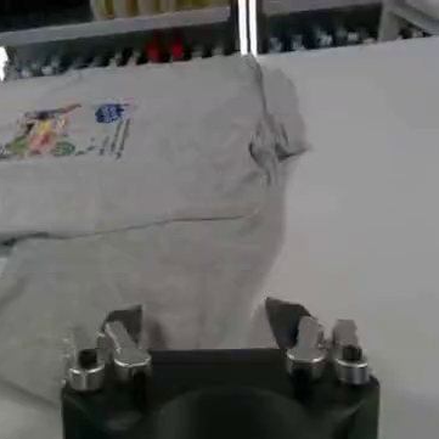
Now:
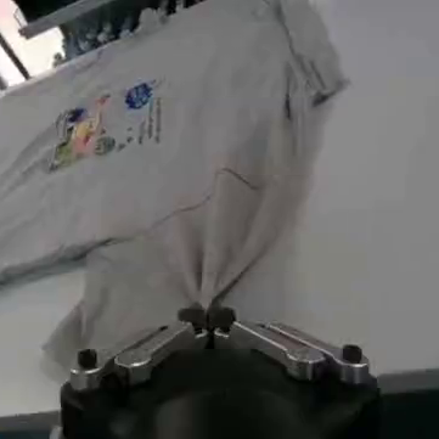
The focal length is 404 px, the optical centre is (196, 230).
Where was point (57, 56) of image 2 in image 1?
out of view
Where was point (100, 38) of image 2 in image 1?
[45, 70]
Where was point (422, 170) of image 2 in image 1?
[320, 291]
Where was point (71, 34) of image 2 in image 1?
[16, 58]
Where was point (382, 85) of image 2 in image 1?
[296, 191]
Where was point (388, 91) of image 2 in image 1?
[301, 198]
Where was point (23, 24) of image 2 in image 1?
out of view
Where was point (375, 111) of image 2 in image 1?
[285, 215]
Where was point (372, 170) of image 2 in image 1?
[271, 280]
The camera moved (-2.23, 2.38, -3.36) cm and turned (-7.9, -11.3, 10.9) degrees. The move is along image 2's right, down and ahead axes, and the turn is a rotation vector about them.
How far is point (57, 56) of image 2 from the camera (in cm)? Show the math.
In image 1: out of view, so can't triangulate
Estimated depth ≈ 152.9 cm
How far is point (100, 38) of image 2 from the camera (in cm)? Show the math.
In image 1: (45, 70)
Lens distortion: small
Corrected for the turn = (45, 70) rotated by (7.9, 11.3, -10.9) degrees = (92, 39)
Parallax in x = 92 - 100 = -8 px, too small to triangulate
Estimated depth ≈ 141.1 cm
